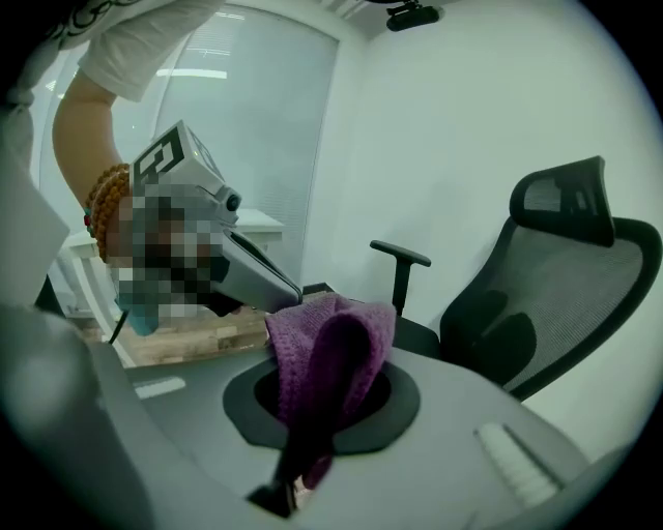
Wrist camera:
the spot at (236,197) camera distance (millimeters) = 144
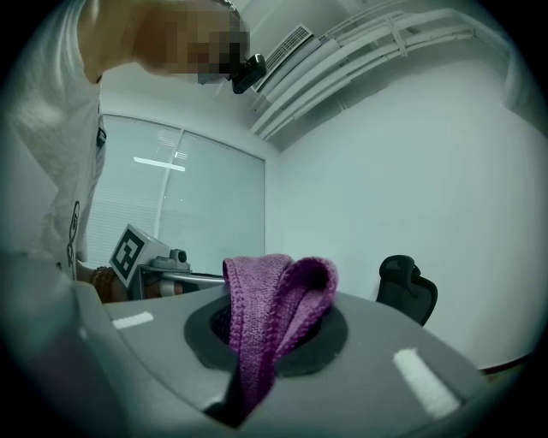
the spot at (157,164) camera distance (millimeters) = 1116
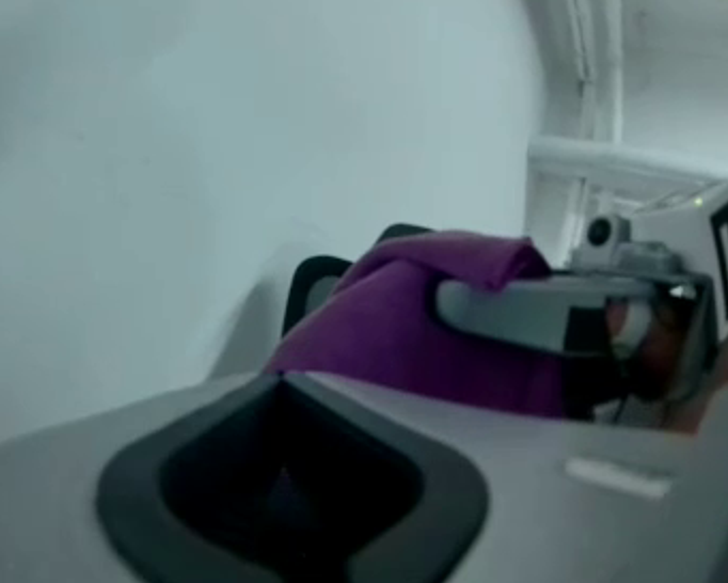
the spot at (534,221) camera distance (millimeters) = 2250
